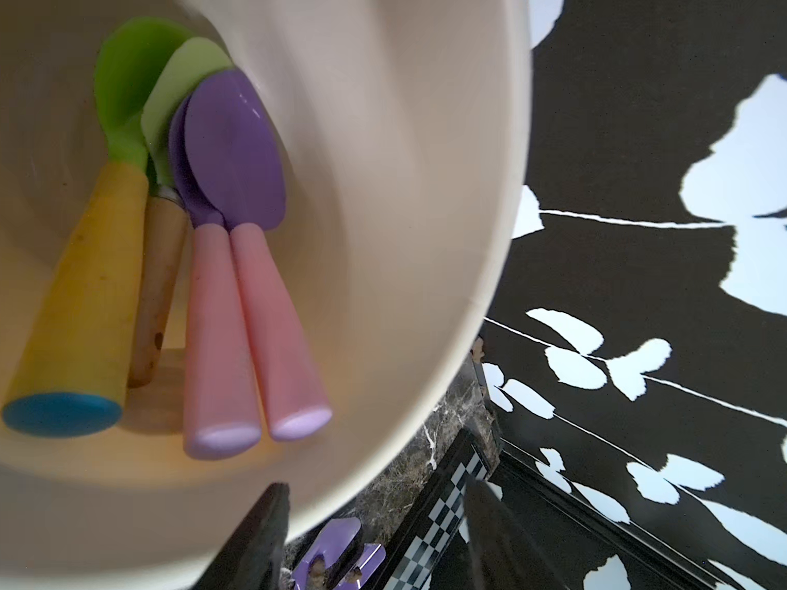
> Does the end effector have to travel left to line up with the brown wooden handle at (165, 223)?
yes
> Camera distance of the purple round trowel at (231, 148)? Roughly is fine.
approximately 190 mm
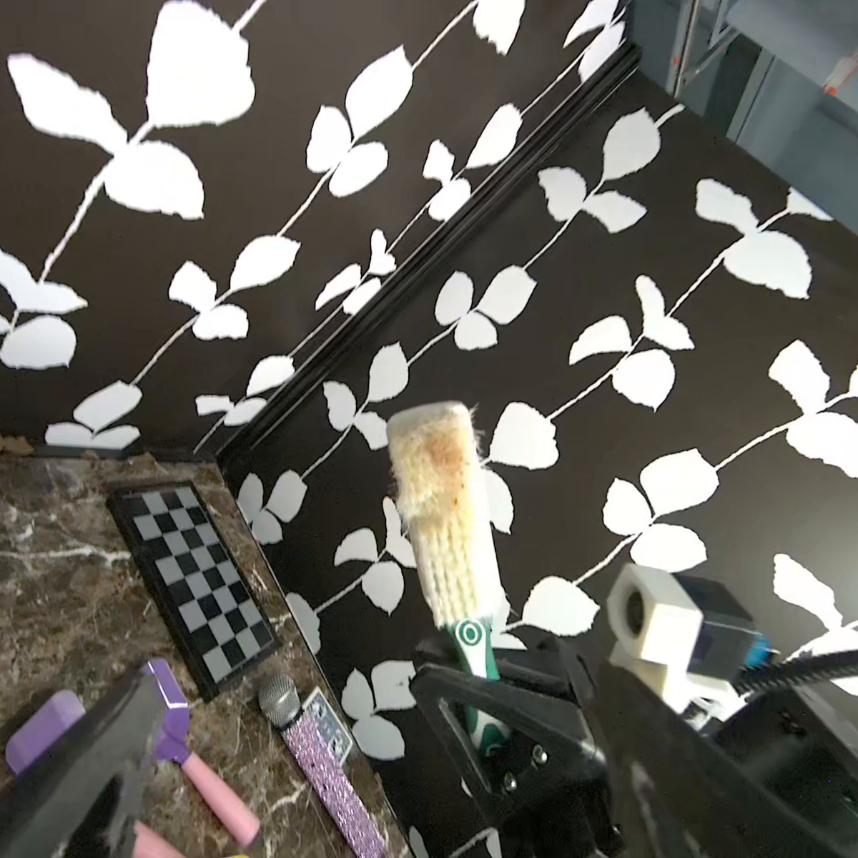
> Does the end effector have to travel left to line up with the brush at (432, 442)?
no
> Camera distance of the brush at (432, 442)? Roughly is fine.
approximately 179 mm
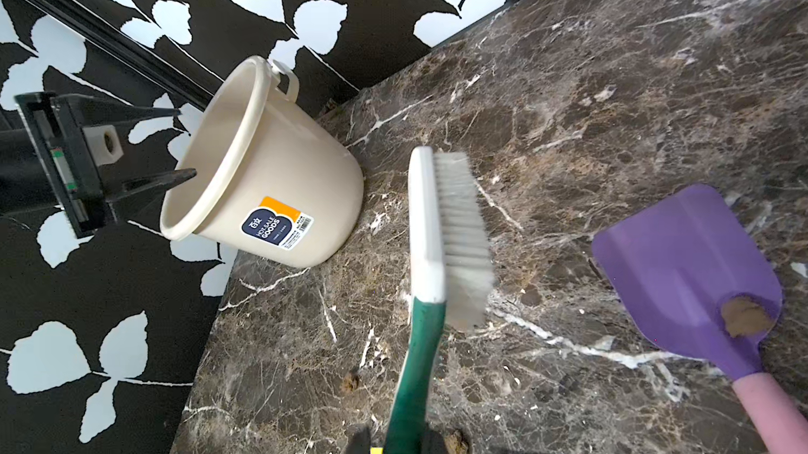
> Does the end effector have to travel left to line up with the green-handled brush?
no
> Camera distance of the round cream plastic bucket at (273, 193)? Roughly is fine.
approximately 382 mm
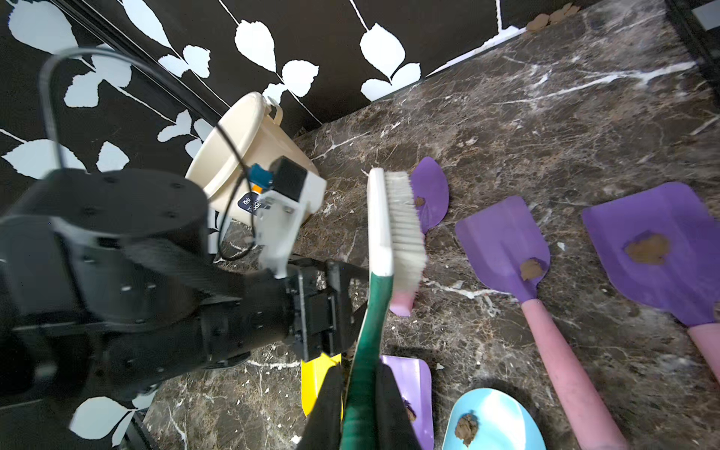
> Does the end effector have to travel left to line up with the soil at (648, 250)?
no
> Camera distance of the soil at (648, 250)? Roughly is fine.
approximately 196 mm
